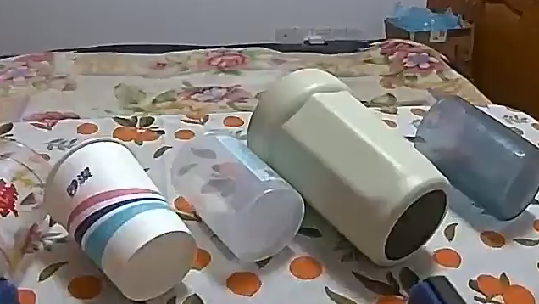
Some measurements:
Prompt: Where would you grab the white striped paper cup @ x=123, y=218, its left or right side, to pull it out toward the nearest side edge of the image?
Response: Left.

Prompt: Which way, left or right, should you tell someone standing behind the camera and facing the same way to turn so the white striped paper cup @ x=123, y=218 is straight ahead?
Response: Left.

Prompt: Suppose the image is cut down the middle and the two halves trade places. Would the blue tumbler then sit in the right-hand half?
Response: No.

Prompt: From the camera's view, which way should the translucent plastic cup @ x=235, y=194 be slid if it is meant to get closer to the blue tumbler sideways: left or right?
Response: Right.

Prompt: If the photo were a map with north at the top, would the white striped paper cup @ x=123, y=218 be north of the blue tumbler?
Response: No.

